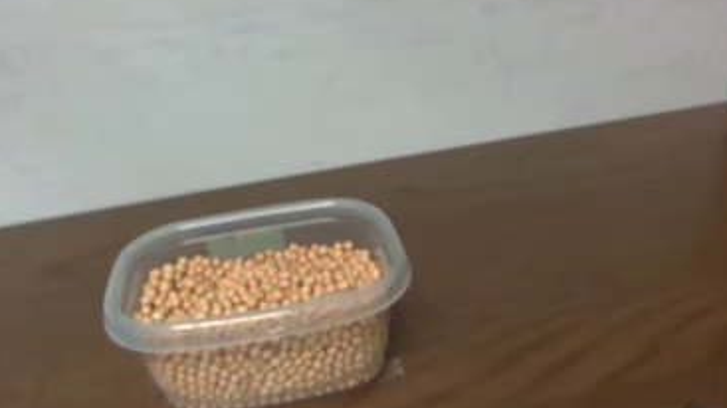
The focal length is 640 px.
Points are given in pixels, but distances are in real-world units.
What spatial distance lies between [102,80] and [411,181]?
0.926 feet

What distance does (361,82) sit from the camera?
0.605 meters

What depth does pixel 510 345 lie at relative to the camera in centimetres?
37.0

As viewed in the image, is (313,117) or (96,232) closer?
(96,232)

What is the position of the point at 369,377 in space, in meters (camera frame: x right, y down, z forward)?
(0.003, 0.095, 0.345)

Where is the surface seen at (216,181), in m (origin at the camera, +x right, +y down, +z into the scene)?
(-0.139, -0.021, 0.609)

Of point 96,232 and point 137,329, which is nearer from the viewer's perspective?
point 137,329

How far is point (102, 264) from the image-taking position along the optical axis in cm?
50.4

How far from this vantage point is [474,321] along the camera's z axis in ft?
1.295

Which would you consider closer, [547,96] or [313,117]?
[313,117]

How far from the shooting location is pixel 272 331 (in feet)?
0.980

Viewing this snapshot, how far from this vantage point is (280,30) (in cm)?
57.0

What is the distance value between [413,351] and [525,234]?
0.512 feet

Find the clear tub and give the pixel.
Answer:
(137,284)

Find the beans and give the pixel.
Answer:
(254,294)

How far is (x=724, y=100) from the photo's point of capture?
2.333 ft

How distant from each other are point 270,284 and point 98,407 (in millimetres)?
123

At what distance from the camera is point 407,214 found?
1.742ft

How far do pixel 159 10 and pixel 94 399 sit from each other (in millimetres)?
327
